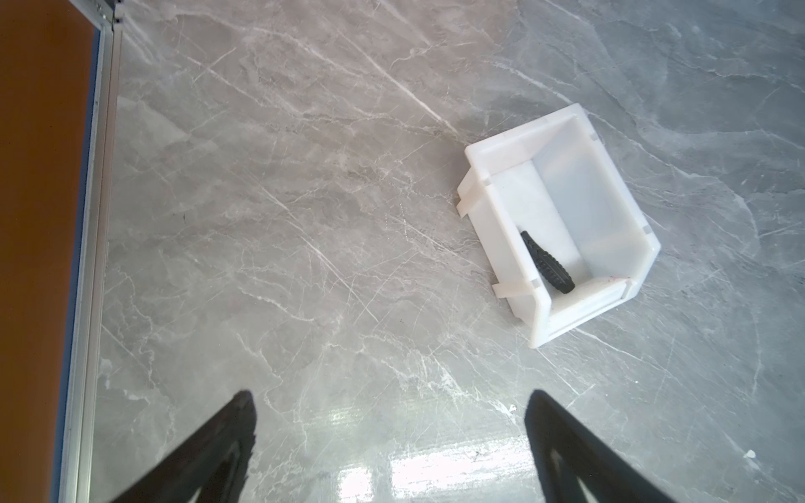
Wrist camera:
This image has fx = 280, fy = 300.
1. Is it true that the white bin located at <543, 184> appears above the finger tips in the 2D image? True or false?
true
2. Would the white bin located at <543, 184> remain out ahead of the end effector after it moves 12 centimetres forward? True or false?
true
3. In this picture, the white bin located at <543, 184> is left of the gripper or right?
right
